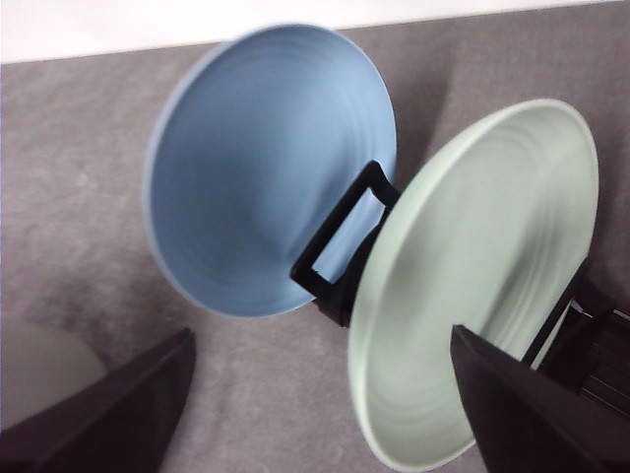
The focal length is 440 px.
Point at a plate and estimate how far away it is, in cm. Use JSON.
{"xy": [482, 243], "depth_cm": 25.7}
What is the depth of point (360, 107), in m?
0.33
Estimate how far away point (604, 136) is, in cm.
35.7
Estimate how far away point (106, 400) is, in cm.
8.5
